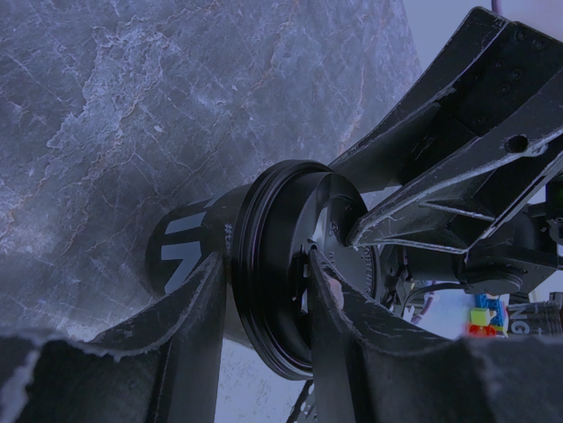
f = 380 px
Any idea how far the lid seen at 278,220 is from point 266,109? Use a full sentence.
The real-world distance between the lid seen at 278,220 and point 266,109 is approximately 17.4 cm.
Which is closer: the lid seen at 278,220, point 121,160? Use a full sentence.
Of the lid seen at 278,220 and point 121,160, nearest the camera position is the lid seen at 278,220.
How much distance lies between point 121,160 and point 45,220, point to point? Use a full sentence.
The vector from point 121,160 to point 45,220 has a length of 4.8 cm.
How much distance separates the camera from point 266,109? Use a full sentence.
Along the camera's viewing axis, point 266,109 is 28.8 cm out.
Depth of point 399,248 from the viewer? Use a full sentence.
Point 399,248 appears at a camera distance of 43.1 cm.
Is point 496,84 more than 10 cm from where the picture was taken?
Yes
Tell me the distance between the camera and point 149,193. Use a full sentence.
As far as I can tell, point 149,193 is 20.6 cm from the camera.
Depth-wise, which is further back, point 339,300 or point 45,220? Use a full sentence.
Of point 339,300 and point 45,220, the one farther from the camera is point 45,220.
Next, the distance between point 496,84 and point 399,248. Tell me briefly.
Straight-line distance, point 496,84 to point 399,248: 27.0 cm.
